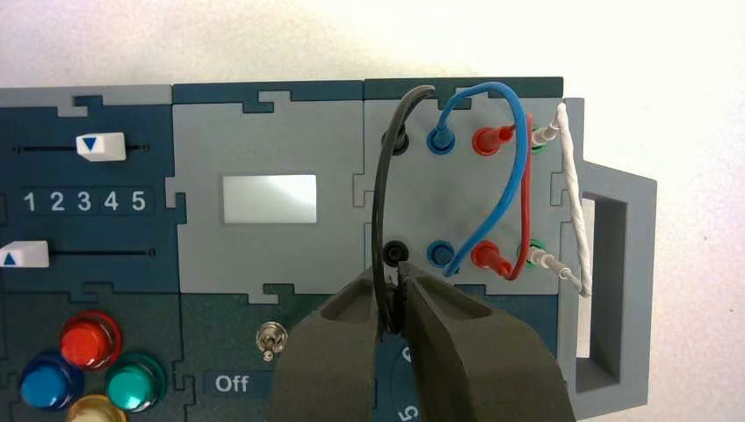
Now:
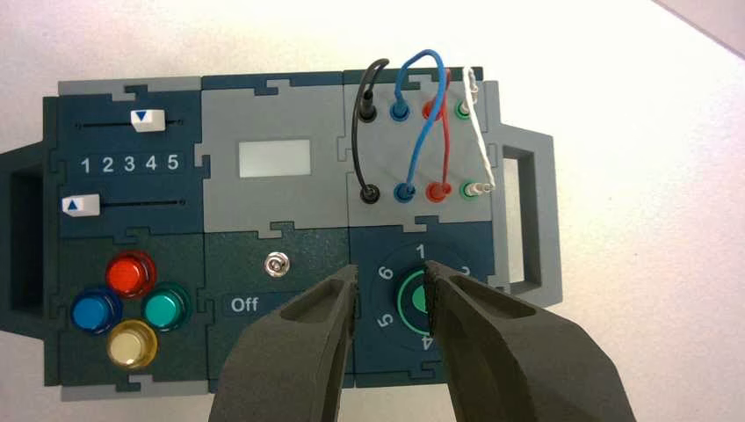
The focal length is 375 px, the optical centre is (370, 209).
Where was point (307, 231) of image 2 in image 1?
[311, 297]
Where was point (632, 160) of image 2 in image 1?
[744, 189]
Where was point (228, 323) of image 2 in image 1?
[212, 403]
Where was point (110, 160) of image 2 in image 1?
[59, 196]
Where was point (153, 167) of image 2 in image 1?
[114, 206]
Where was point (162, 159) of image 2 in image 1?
[125, 197]
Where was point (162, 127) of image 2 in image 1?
[120, 157]
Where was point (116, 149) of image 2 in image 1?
[67, 182]
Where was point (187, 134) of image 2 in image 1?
[155, 165]
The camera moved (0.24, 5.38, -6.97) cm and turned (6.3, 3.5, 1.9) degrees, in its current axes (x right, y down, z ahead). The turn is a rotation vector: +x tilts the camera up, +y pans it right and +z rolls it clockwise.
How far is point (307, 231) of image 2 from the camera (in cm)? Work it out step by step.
In image 1: (311, 297)
Lens distortion: small
Corrected for the turn = (311, 297) rotated by (-6.3, -3.5, -1.9) degrees = (289, 346)
Parallax in y = 346 - 231 = 115 px
Pixels from centre = 346 - 209 = 137 px
Depth = (focal length * move down - pixels from centre * move ahead) / parallax = (375 * 5.38 - 137 * (-6.97)) / 115 = (2017.5 - (-954.89)) / 115 = 2972.39 / 115 = 25.8 cm
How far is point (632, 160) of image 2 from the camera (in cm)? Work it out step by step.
In image 1: (744, 189)
Lens distortion: small
Corrected for the turn = (744, 189) rotated by (-6.3, -3.5, -1.9) degrees = (700, 219)
Parallax in x = 700 - 632 = 68 px
Pixels from centre = 700 - 370 = 330 px
Depth = (focal length * move right - pixels from centre * move ahead) / parallax = (375 * 0.24 - 330 * (-6.97)) / 68 = (90 - (-2300.1)) / 68 = 2390.1 / 68 = 35.1 cm
